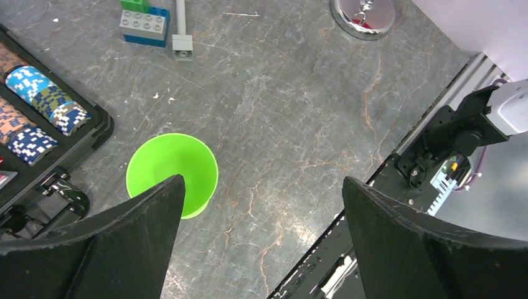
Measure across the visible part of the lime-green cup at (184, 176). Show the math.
Actual span ≈ 8.2 cm
Edge pixels: (133, 154), (214, 189)
Apparent span = √((214 − 133)² + (189 − 154)²) = 88 px
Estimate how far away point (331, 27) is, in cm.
55.6
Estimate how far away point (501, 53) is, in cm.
61.7
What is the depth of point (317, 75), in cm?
51.8
